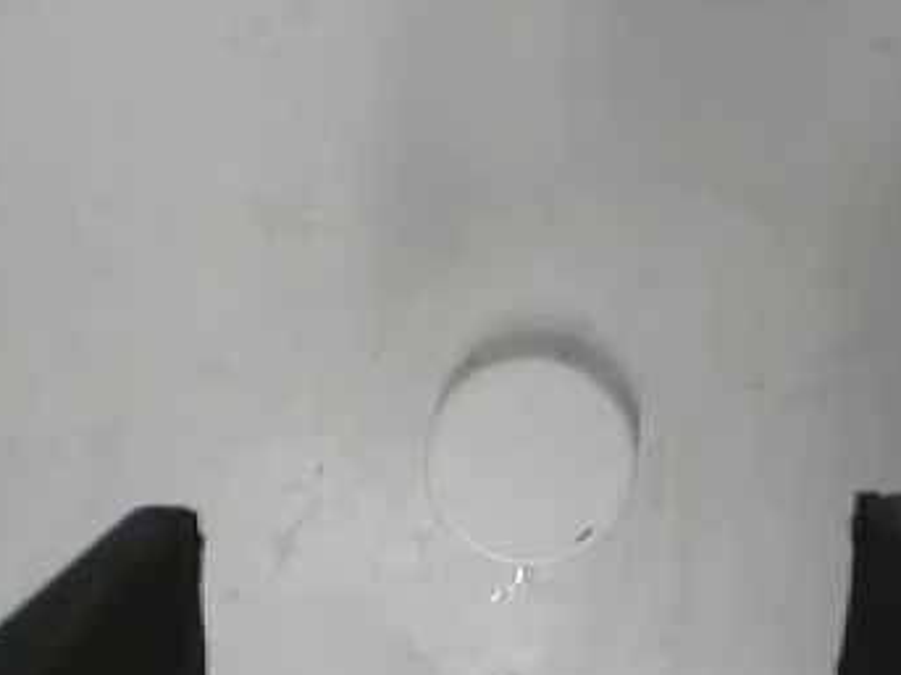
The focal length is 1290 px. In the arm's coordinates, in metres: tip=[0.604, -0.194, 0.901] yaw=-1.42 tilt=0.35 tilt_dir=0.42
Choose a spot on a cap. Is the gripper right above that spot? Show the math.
Cap: pixel (531, 460)
Where the gripper would land: (573, 408)
Error right in the picture ≈ -0.007 m
Error up in the picture ≈ -0.009 m
Picture right, in the arm's axes = (cos(yaw), sin(yaw)) = (cos(-1.42), sin(-1.42)) = (0.150, -0.989)
Picture up, in the arm's axes = (-sin(yaw), cos(yaw)) = (0.989, 0.150)
Move = error right * picture right + error up * picture up = -0.007 * (0.150, -0.989) + (-0.009) * (0.989, 0.150) = (-0.010, 0.006) m
Target = tip + move = (0.604, -0.194) + (-0.010, 0.006) = (0.594, -0.188) m
Distance to move = sqrt((-0.010)^2 + 0.006^2) = 0.012 m
Lined up (within 0.02 m)? 0.012 < 0.02, so yes
